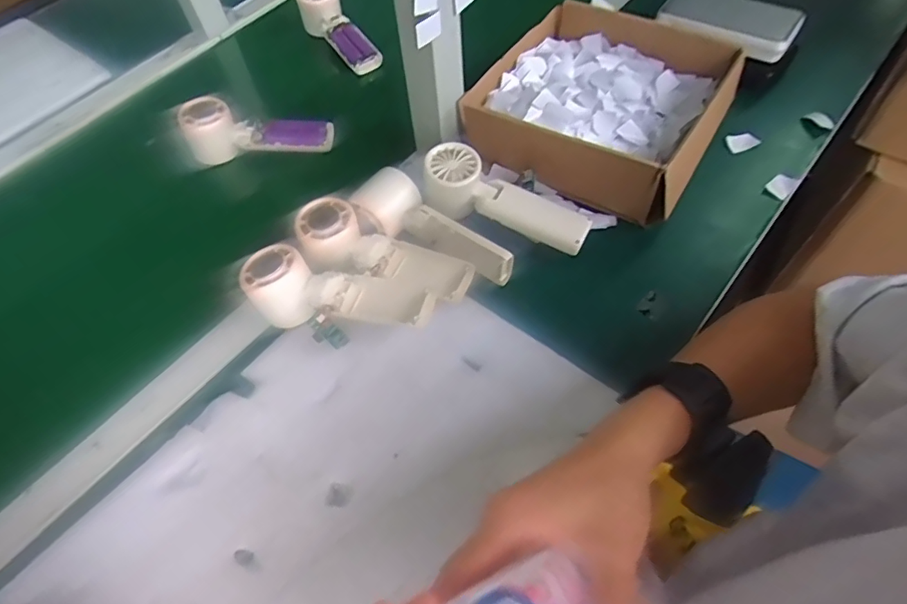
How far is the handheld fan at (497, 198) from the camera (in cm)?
50.0
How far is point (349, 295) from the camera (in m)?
0.43
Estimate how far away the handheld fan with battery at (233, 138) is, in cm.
59.9
